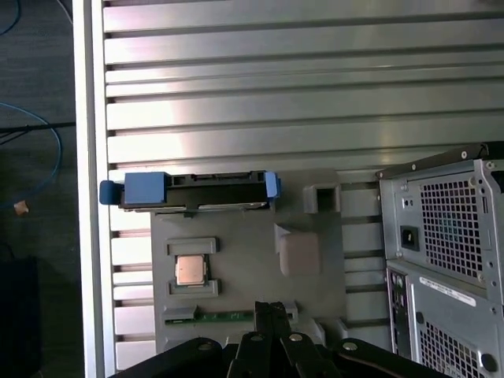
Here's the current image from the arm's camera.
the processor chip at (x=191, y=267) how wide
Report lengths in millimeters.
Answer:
32
